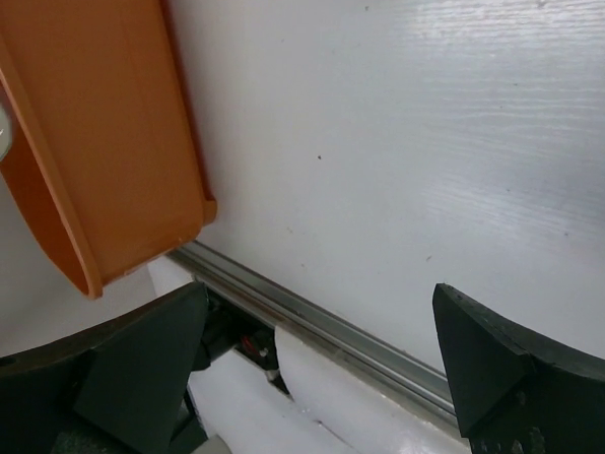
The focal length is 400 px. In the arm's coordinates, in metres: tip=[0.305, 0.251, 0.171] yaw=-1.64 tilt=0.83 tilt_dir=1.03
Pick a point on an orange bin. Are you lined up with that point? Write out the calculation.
Orange bin: at (99, 166)
Spot straight below the gripper: (498, 181)
Gap right in the picture ≈ -0.316 m
Gap up in the picture ≈ -0.034 m (as if seen from straight overhead; perspective puts the point's pixel above the landing spot)
Picture right, in the arm's axes = (cos(yaw), sin(yaw)) = (cos(-1.64), sin(-1.64)) = (-0.069, -0.998)
Picture up, in the arm's axes = (-sin(yaw), cos(yaw)) = (0.998, -0.069)
Move = gap right * picture right + gap up * picture up = -0.316 * (-0.069, -0.998) + (-0.034) * (0.998, -0.069) = (-0.012, 0.318) m
Target = tip + move = (0.305, 0.251) + (-0.012, 0.318) = (0.293, 0.569) m
Length of the move = sqrt((-0.012)^2 + 0.318^2) = 0.318 m
Lined up (within 0.02 m)? 0.318 >= 0.02, so no
